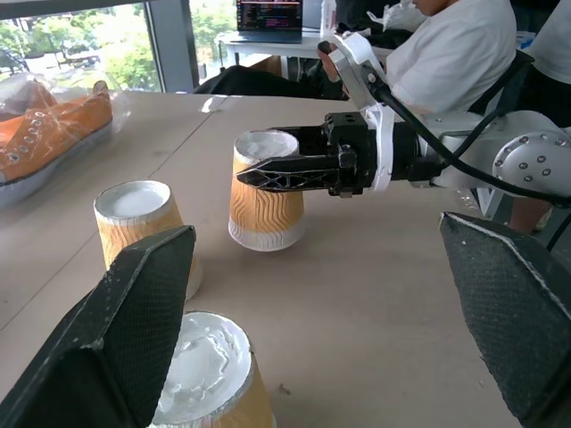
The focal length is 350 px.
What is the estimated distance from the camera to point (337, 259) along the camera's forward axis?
1.017ft

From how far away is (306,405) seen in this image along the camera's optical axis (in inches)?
8.19

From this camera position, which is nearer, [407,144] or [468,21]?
[407,144]

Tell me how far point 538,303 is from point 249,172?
0.219 meters

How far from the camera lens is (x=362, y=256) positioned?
0.313 meters

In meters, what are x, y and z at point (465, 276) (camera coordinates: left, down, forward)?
(-0.045, 0.015, 0.087)

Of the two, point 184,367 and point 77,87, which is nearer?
point 184,367

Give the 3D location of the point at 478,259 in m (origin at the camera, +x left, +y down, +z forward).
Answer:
(-0.045, 0.010, 0.081)

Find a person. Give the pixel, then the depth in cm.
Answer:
[446, 54], 82.2 cm

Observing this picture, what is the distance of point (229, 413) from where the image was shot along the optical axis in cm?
13.9

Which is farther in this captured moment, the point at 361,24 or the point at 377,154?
the point at 361,24

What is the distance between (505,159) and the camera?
25.0 cm

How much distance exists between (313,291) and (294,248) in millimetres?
53

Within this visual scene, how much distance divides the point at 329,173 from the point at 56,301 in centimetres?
23.1

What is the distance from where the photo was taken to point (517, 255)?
0.069 metres

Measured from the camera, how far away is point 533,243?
7.1cm

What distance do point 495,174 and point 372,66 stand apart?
0.123 metres

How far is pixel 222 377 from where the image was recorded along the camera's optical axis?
144 millimetres

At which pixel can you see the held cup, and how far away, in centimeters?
(262, 195), 28.2 centimeters
